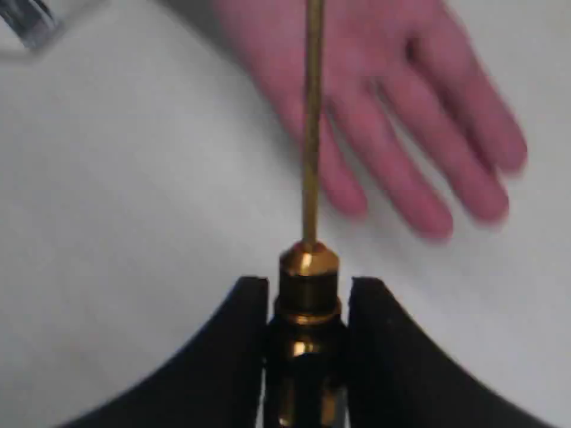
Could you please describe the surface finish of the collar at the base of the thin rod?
Shiny and metallic-looking.

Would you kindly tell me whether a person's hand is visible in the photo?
Yes, a person's hand is visible.

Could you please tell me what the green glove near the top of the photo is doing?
It's a bare hand, not a green glove.

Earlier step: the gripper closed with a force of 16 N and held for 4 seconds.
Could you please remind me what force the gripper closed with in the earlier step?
The gripper closed with a force of 16 N.

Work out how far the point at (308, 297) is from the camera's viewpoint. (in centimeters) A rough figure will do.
11 centimetres.

